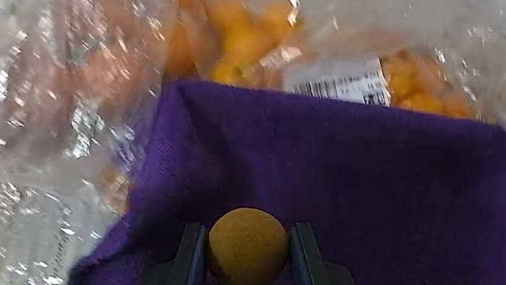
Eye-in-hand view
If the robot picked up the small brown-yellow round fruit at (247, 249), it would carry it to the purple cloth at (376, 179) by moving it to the right in the frame.
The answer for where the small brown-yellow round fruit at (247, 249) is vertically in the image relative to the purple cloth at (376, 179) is down.
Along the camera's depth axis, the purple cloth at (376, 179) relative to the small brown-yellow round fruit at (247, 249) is farther.
